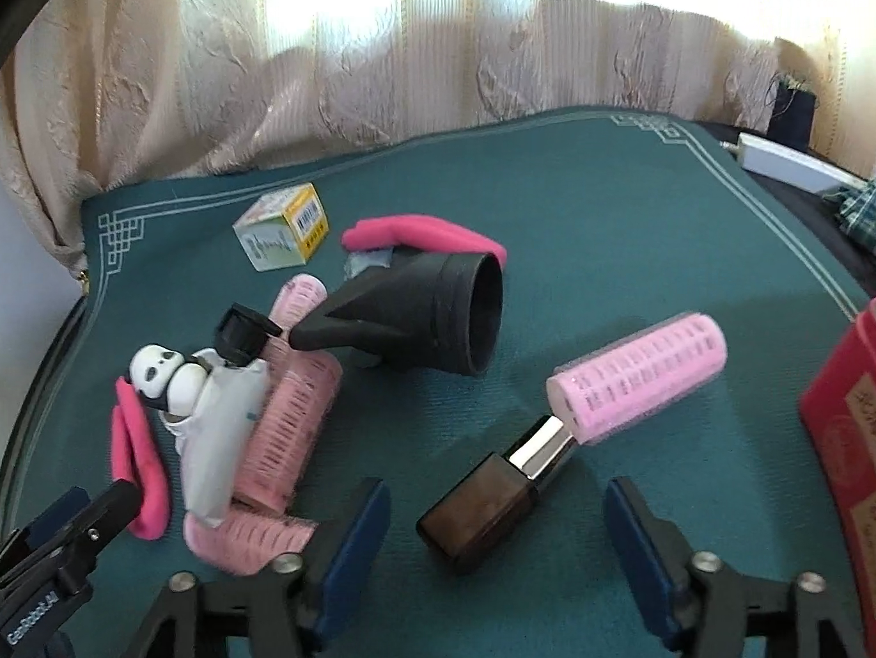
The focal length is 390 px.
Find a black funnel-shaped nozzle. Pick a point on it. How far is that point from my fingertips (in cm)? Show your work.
Where the fingertips would meet: at (498, 490), depth ≈ 12.9 cm
Black funnel-shaped nozzle: at (430, 308), depth ≈ 13.5 cm
Forward = object depth - fingertip depth = 13.5 - 12.9 = 0.6 cm
Right of the fingertips ≈ -2.4 cm
Down from the fingertips ≈ -6.3 cm
Total distance = √(forward² + right² + down²) = √(0.6² + (-2.4)² + (-6.3)²) = 6.8 cm
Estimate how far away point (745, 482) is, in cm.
12.4
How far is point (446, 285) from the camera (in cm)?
13.4
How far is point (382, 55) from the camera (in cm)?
26.9
